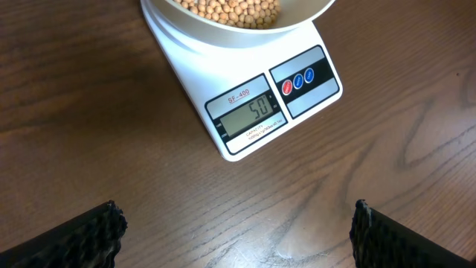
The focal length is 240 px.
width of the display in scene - 1.9 cm
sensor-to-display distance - 23.1 cm
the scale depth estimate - 23.2 cm
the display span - 5.1 cm
